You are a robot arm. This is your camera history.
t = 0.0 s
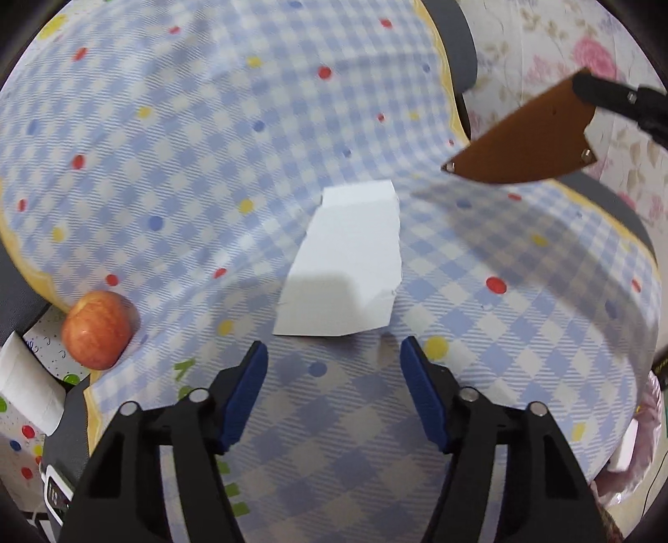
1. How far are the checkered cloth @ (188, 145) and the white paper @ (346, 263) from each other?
About 168 mm.
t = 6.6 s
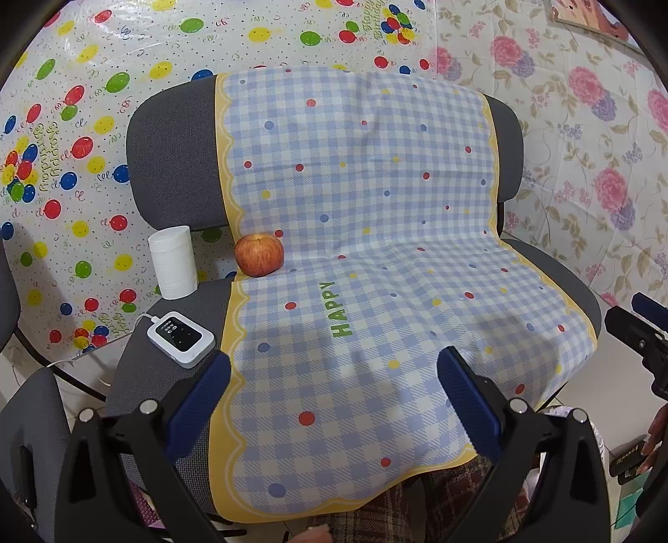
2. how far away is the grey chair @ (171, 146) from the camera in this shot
About 316 mm.
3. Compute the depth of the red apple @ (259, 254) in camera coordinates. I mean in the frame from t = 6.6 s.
About 389 mm.
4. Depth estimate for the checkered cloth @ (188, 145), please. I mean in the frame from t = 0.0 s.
About 171 mm.
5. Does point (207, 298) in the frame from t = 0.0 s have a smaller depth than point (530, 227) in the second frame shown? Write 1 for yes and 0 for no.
1
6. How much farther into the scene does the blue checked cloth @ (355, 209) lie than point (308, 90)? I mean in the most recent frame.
About 110 mm.
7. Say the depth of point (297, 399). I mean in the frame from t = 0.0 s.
About 116 mm.
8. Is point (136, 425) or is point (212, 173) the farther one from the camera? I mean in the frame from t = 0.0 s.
Point (212, 173).
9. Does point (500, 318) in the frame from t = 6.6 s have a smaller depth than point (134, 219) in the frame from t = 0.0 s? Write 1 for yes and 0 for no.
0
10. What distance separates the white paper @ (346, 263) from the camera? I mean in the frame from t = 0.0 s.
About 177 mm.
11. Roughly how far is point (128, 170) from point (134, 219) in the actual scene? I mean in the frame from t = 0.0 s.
About 45 mm.
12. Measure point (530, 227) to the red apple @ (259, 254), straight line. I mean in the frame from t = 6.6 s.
About 729 mm.
